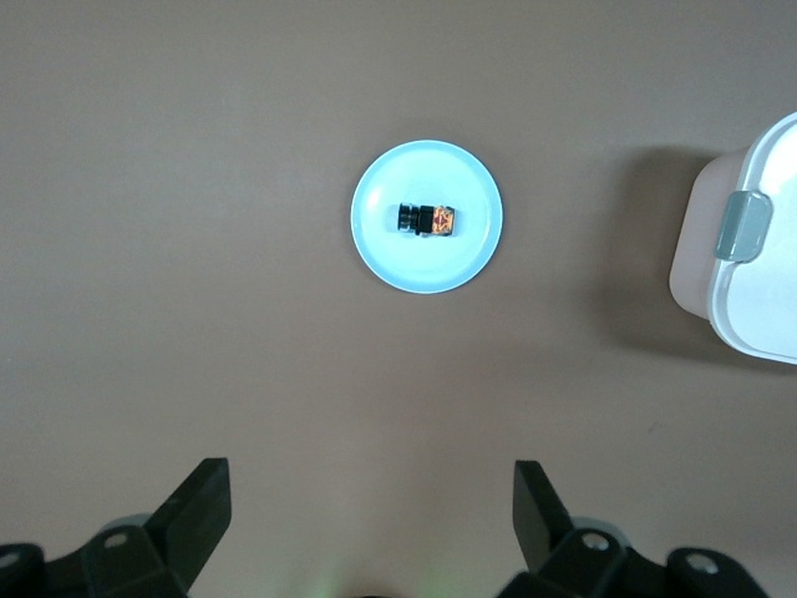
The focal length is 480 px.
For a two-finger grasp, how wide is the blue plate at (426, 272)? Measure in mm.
189 millimeters or so.
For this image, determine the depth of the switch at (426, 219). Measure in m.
Roughly 0.584 meters from the viewpoint.
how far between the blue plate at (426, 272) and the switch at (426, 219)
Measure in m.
0.069 meters
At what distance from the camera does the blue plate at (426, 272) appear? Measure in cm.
Around 61.6 centimeters.
